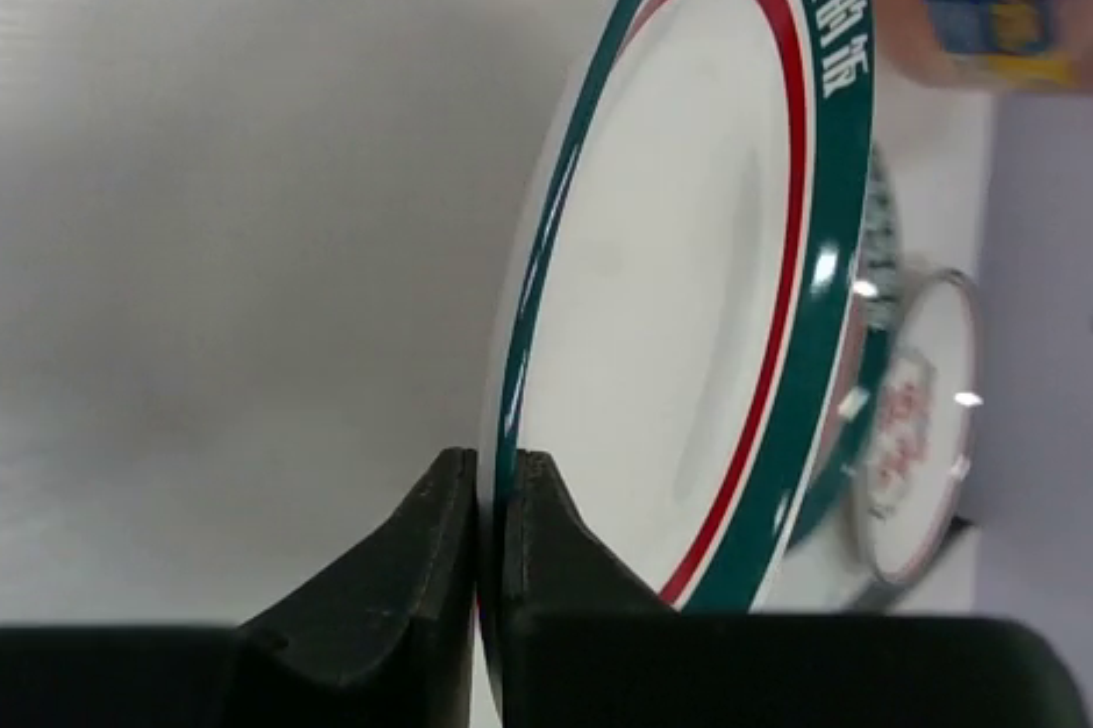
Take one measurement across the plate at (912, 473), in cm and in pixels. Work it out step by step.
Physical span ≈ 20.0 cm
Edges: (882, 579), (967, 280)
Apparent span = √((967 - 882)² + (579 - 280)²) = 311 px
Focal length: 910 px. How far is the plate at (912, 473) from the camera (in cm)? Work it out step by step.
Distance = focal length × physical span / apparent span = 910 × 20.0 / 311 = 58.5 cm
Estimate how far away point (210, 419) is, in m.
0.21
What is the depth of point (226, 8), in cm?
19.2
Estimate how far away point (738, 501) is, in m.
0.25
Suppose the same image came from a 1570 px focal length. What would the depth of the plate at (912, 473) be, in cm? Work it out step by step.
Distance = focal length × physical span / apparent span = 1570 × 20.0 / 311 = 101.0 cm
